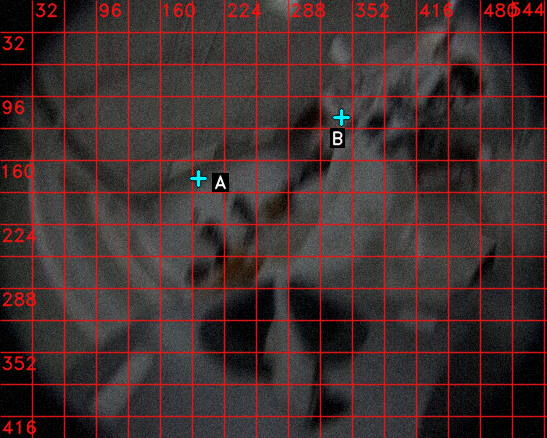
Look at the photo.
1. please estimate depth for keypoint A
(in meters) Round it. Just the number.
3.3
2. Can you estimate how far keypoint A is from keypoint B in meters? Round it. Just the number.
5.9
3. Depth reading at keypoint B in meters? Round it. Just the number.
4.1
